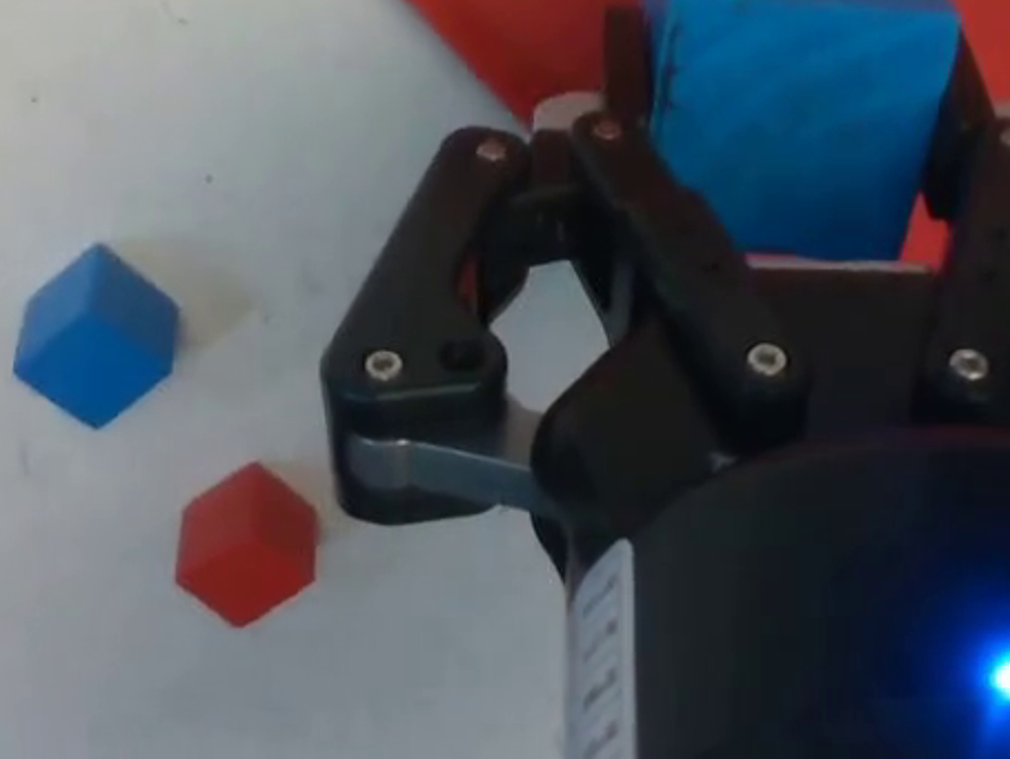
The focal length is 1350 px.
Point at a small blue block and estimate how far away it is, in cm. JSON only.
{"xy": [96, 339], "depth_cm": 33.4}
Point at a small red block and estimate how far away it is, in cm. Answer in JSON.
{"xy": [243, 541], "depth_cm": 37.3}
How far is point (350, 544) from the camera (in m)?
0.420
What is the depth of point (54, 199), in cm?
34.6
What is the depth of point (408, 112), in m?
0.349
